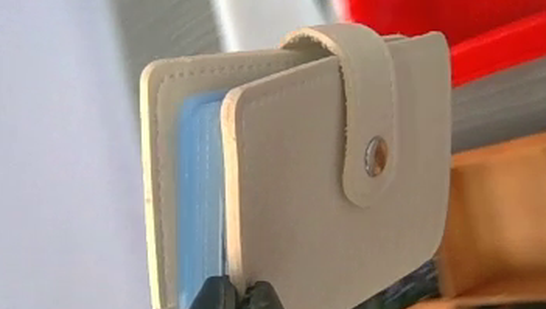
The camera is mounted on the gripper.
Along the camera's viewing axis, pixel [436, 210] is 0.190 meters out.
The distance between the lens and pixel [386, 65] is 0.162 meters.
The z-distance from the camera to pixel [259, 69] is 0.152 meters.
From where the picture was taken, pixel [431, 173] is about 0.185 meters away.
Pixel [436, 210] lies at a distance from pixel [259, 69] of about 0.071 meters.
Comparing pixel [50, 89] with pixel [380, 229], the nearer to the camera is pixel [380, 229].
